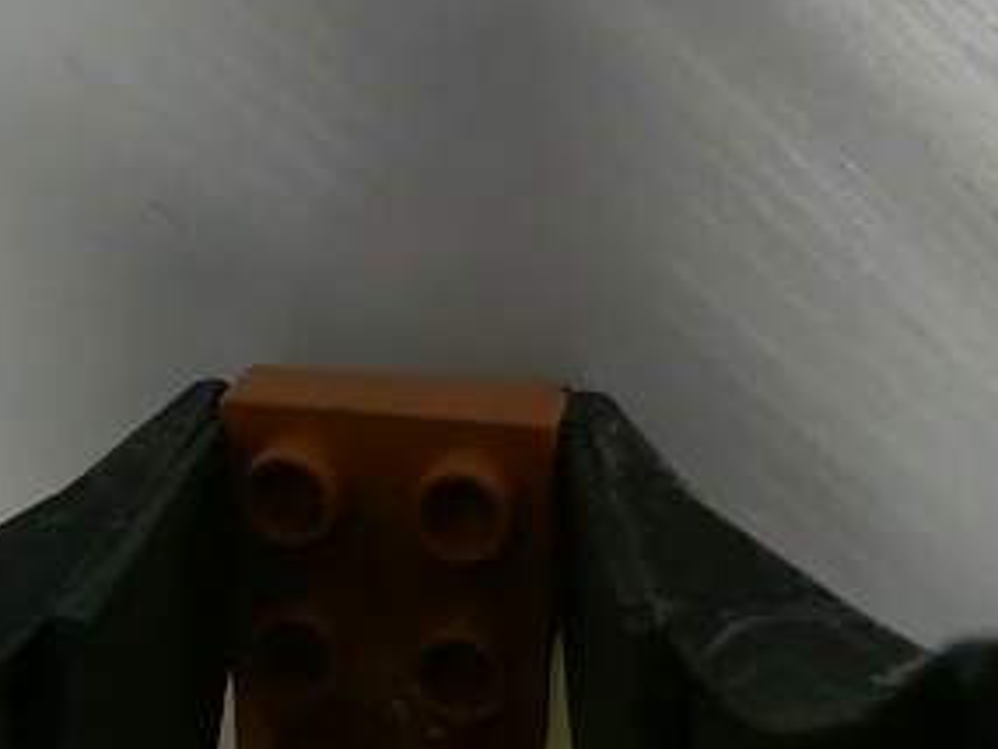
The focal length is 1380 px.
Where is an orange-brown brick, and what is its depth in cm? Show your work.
Location: (393, 656)
Endpoints: (240, 674), (547, 689)
Span in pixels = sqrt((547 - 240)^2 + (689 - 674)^2) = 307 px
Actual span ≈ 3.0 cm
Distance from the camera = focal length * actual span / span in pixels = 1380 * 3.0 / 307 = 13.5 cm
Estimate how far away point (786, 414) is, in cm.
14.6
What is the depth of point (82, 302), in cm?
15.8
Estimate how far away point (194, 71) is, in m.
0.147
